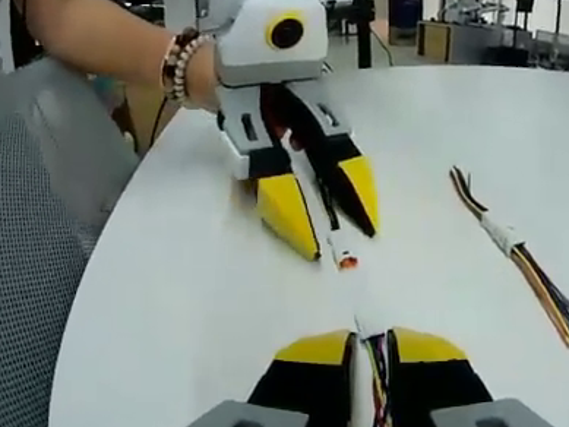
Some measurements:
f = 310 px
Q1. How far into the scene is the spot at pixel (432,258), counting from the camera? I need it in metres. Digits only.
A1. 0.151

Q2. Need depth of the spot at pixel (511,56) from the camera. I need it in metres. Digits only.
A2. 3.281

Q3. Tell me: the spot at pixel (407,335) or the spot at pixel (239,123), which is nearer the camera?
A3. spot at pixel (407,335)

